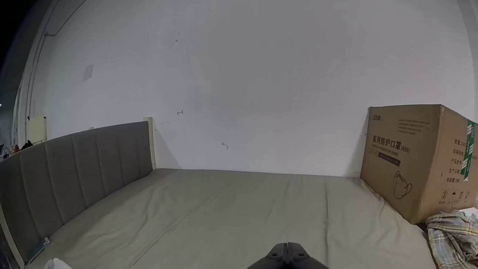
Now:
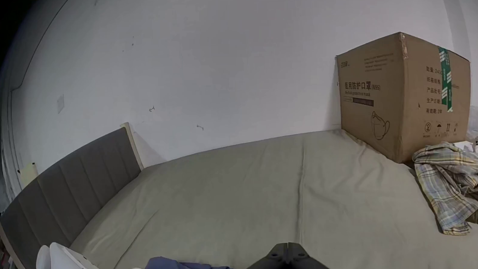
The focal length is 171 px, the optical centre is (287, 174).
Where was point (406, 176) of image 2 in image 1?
[419, 239]
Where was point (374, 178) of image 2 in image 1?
[392, 238]
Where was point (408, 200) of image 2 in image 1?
[420, 263]
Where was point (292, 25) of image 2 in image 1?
[336, 68]
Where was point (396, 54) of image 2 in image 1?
[432, 124]
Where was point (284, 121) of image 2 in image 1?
[308, 160]
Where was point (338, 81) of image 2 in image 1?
[367, 132]
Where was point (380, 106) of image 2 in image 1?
[405, 168]
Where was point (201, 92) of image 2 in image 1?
[234, 111]
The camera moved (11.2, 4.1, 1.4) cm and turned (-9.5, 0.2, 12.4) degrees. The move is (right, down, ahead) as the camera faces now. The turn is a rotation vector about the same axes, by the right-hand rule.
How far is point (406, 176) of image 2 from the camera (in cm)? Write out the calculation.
Same point in image 1: (419, 239)
Lens distortion: too large to triangulate
Estimated depth ≈ 48.7 cm
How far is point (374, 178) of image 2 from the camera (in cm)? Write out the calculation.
Same point in image 1: (392, 238)
Lens distortion: too large to triangulate
Estimated depth ≈ 50.6 cm
